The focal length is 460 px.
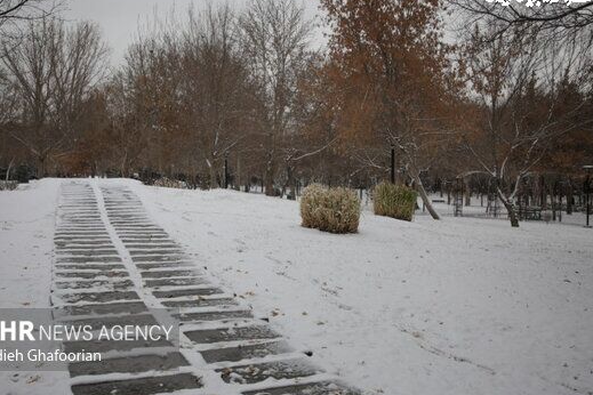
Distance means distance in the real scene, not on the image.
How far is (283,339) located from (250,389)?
113 centimetres

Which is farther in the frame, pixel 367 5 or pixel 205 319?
pixel 367 5

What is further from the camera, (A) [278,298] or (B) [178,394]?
(A) [278,298]

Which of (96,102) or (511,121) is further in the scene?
(96,102)

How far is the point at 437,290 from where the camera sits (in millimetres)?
6726

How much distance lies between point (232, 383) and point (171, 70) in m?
26.8

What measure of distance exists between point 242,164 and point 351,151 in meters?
16.6

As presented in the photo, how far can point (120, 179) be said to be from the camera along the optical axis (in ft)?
78.4

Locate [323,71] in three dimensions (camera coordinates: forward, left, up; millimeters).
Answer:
(18705, -1088, 5055)

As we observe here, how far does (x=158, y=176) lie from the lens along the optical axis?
38.0 meters

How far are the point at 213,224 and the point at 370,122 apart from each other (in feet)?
28.7

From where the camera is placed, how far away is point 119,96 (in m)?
39.6

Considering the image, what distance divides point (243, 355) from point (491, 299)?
3782 mm

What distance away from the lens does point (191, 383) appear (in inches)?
145

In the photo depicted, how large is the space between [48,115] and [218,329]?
108 feet

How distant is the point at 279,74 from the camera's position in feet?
87.6

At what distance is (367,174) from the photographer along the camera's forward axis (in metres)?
37.9

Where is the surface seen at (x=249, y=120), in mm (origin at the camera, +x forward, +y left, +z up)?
(25991, 2634, 4321)

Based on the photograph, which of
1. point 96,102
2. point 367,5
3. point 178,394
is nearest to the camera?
point 178,394

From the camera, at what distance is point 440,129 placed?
19075 mm

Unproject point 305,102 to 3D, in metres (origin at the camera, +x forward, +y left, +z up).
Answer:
(26.29, -0.50, 5.38)

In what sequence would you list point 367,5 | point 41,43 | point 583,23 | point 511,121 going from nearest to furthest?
point 583,23, point 367,5, point 511,121, point 41,43

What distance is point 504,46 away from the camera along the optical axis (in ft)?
30.4
